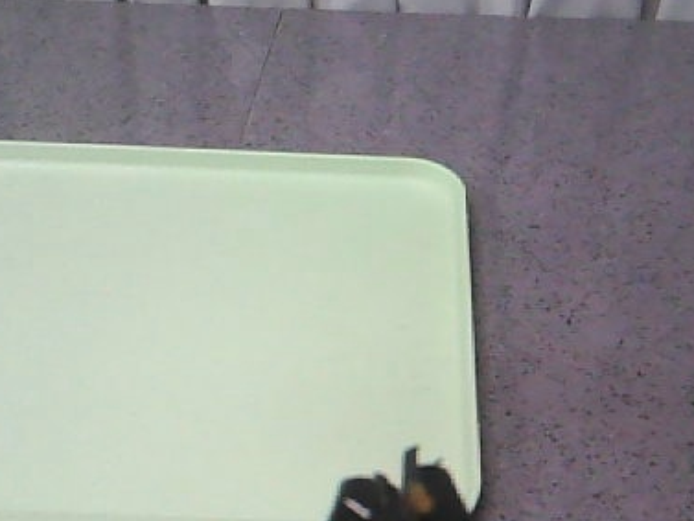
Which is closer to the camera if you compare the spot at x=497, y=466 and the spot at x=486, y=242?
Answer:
The spot at x=497, y=466
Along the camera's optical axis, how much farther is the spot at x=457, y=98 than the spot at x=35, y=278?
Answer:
Around 0.151 meters
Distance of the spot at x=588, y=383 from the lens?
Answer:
Around 0.397 meters
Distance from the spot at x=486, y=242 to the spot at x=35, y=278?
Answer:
Around 0.229 meters
